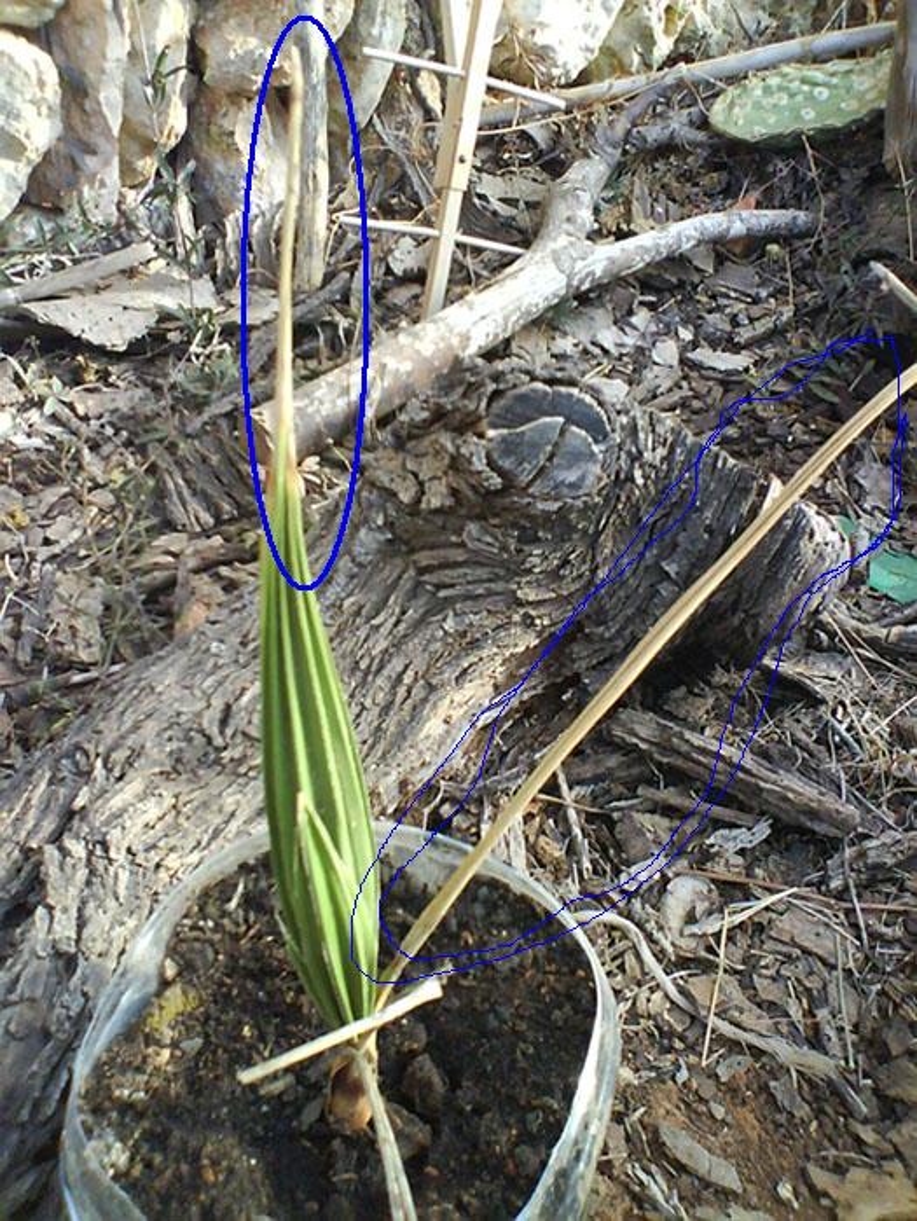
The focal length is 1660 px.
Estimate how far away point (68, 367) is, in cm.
127.5
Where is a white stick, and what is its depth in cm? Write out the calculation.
Position in the image: (708, 70)
Opposite edges: (481, 119), (893, 28)
Span in pixels = sqrt((893 - 481)^2 + (119 - 28)^2) = 422 px
Physical span: about 42.1 cm
Depth = focal length * physical span / span in pixels = 1660 * 42.1 / 422 = 165.6 cm
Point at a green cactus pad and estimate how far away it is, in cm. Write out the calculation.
Position in the image: (802, 100)
Opposite edges: (710, 121), (888, 79)
Span in pixels = sqrt((888 - 710)^2 + (121 - 79)^2) = 183 px
Physical span: about 17.5 cm
Depth = focal length * physical span / span in pixels = 1660 * 17.5 / 183 = 158.7 cm
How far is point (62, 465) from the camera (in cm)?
121.1
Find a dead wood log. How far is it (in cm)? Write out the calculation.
Position in the image: (516, 297)
Opposite edges: (259, 439), (804, 213)
Span in pixels = sqrt((804 - 259)^2 + (439 - 213)^2) = 590 px
Physical span: about 48.8 cm
Depth = focal length * physical span / span in pixels = 1660 * 48.8 / 590 = 137.3 cm
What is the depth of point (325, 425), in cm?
124.0
